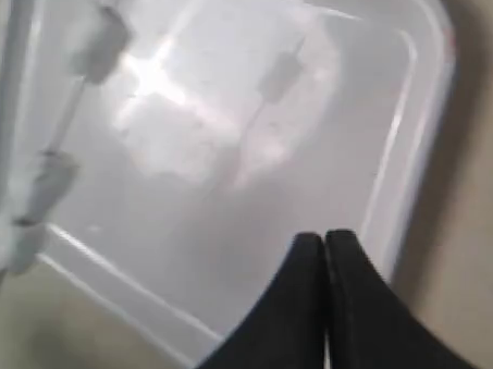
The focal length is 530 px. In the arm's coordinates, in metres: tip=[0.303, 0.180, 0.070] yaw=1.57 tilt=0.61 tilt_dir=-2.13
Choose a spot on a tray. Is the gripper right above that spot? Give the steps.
Tray: at (269, 109)
Going straight down, the gripper lands at: (443, 211)
Error right in the image ≈ -0.078 m
Error up in the image ≈ 0.036 m
Image right, in the arm's axes = (cos(yaw), sin(yaw)) = (cos(1.57), sin(1.57)) = (0.001, 1.000)
Image up, in the arm's axes = (-sin(yaw), cos(yaw)) = (-1.000, 0.001)
Move = error right × image right + error up × image up = -0.078 × (0.001, 1.000) + 0.036 × (-1.000, 0.001) = (-0.036, -0.078) m
Goal = tip + move = (0.303, 0.180) + (-0.036, -0.078) = (0.267, 0.102) m
Distance to move = √((-0.036)² + (-0.078)²) = 0.086 m
Lined up (within 0.02 m)? 0.086 ≥ 0.02, so no
